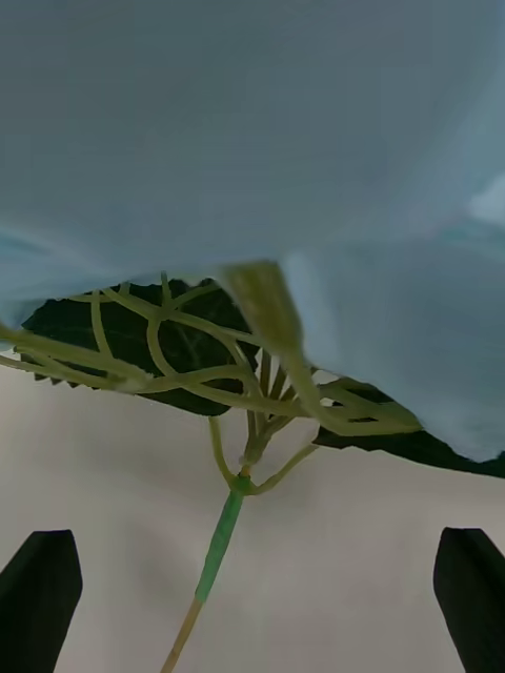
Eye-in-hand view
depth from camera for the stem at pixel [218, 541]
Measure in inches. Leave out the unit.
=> 5.7
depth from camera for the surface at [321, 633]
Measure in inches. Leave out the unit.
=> 5.9
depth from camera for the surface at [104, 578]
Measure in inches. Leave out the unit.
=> 5.8
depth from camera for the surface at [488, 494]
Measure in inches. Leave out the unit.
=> 5.5
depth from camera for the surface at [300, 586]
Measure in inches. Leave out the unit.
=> 5.8
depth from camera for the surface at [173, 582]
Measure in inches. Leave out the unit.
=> 5.8
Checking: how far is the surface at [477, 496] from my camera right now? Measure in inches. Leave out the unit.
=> 5.5
